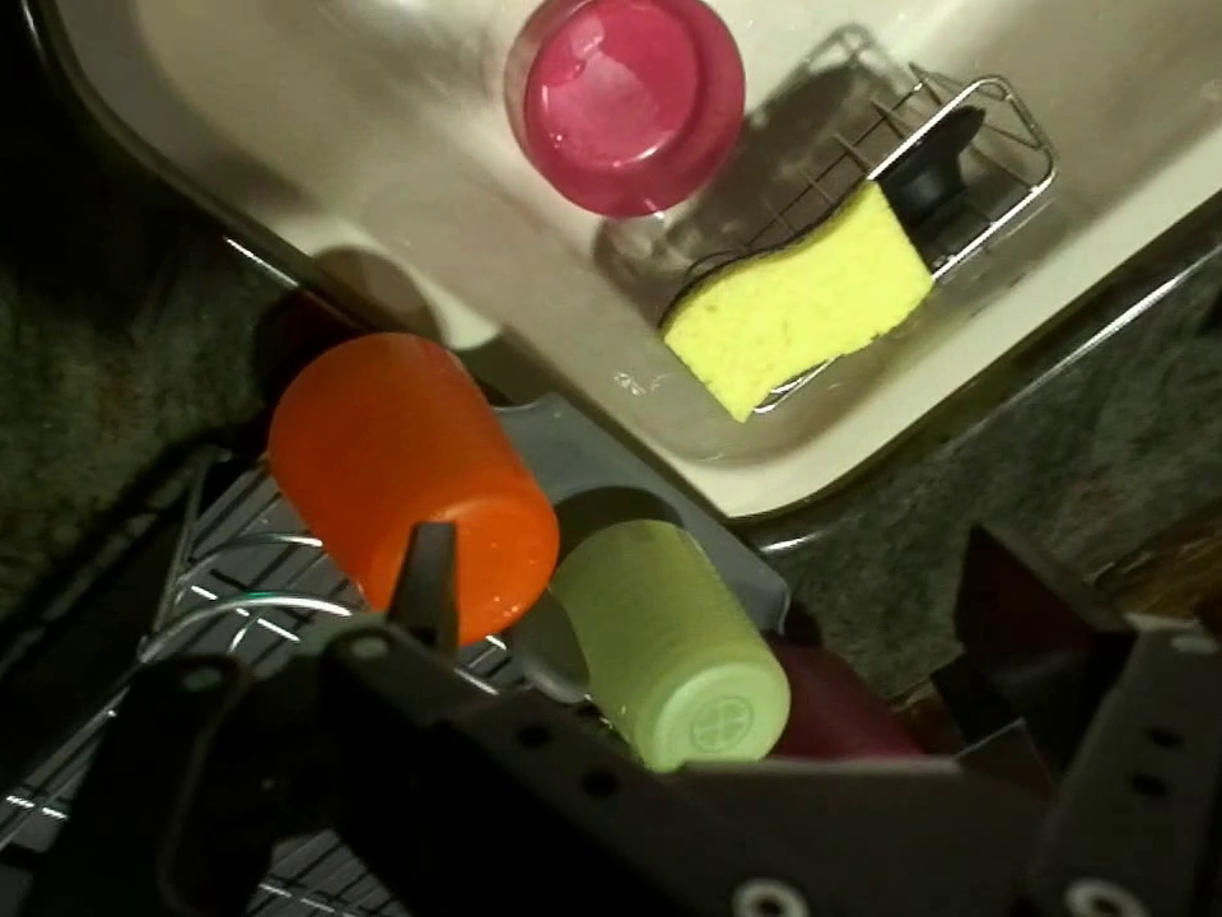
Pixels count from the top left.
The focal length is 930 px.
To get the orange cup out of the picture by the shortest sideways route, do I slide it right or left?
=> Left
Cutting a taut straight cable from the camera to each object, which object, the sponge or the orange cup, gets the shorter cable?
=> The orange cup
Measuring each object's horizontal distance from the right edge of the image, which is closer, the orange cup or the sponge?
=> The sponge
If the orange cup is ranked as less distant from the camera than the sponge, is that ranking correct or wrong?
=> Correct
